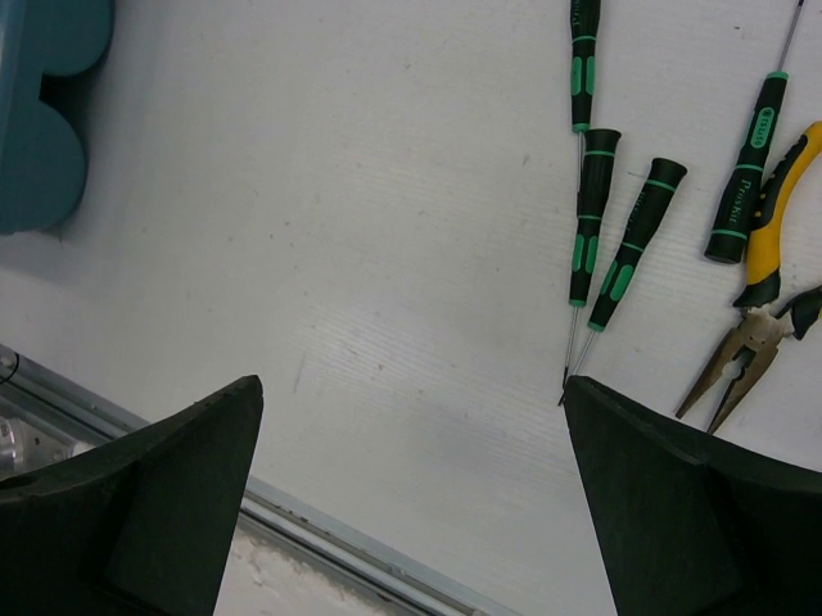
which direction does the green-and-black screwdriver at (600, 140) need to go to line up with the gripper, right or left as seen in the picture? left
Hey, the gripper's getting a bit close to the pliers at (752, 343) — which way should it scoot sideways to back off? left
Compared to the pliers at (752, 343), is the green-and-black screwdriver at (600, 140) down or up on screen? up
